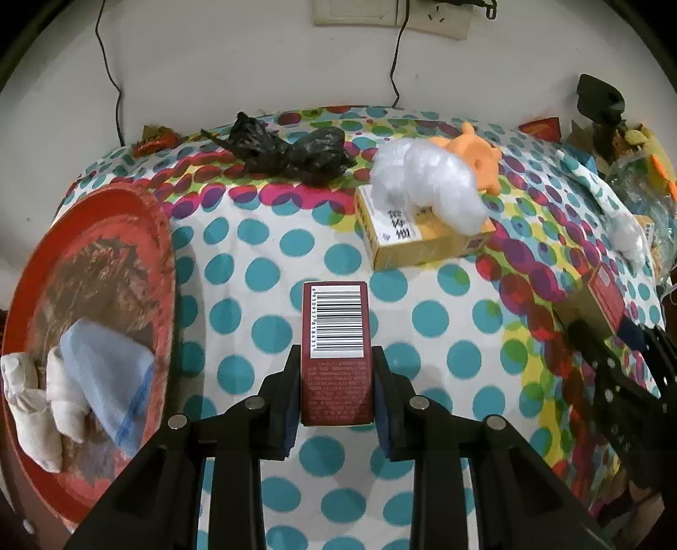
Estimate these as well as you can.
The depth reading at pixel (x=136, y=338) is 0.146 metres.
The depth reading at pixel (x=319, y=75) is 0.223 metres.
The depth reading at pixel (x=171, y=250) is 0.134 metres.
